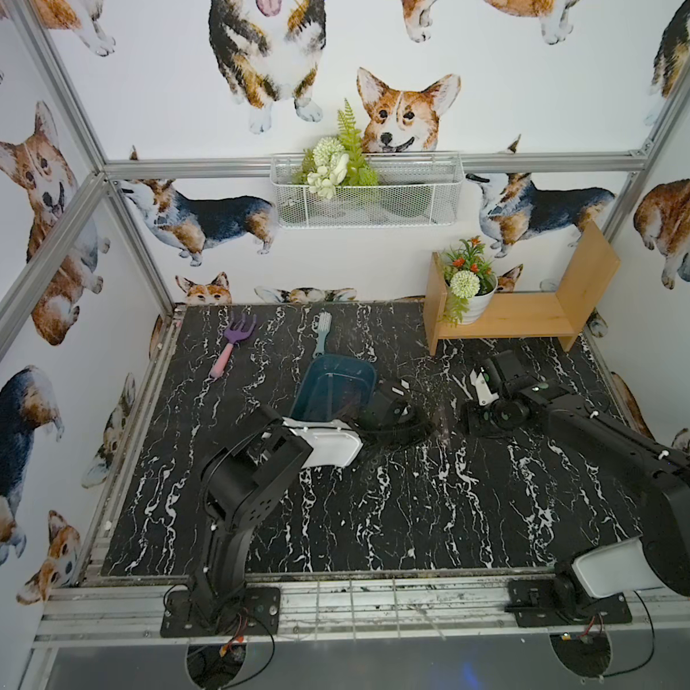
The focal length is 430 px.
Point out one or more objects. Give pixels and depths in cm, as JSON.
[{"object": "potted flower white pot", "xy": [470, 280], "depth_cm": 95.8}, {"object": "wooden corner shelf", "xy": [562, 314], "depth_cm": 111.6}, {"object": "purple pink toy fork", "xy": [233, 334], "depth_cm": 117.1}]
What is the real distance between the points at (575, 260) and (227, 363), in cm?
91.9
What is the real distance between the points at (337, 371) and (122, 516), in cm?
55.2
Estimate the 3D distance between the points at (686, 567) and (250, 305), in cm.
109.4
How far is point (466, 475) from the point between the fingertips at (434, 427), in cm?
11.9
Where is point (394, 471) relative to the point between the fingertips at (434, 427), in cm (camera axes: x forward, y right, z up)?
-0.4, -8.9, -9.3
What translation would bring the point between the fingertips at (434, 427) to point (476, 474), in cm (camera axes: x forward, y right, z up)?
-1.1, 8.7, -9.8
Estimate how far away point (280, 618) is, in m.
0.750
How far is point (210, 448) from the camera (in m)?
0.959
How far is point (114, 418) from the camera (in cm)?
99.0
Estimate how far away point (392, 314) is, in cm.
122.5
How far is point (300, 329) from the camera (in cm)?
118.6
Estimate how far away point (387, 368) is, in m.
1.099
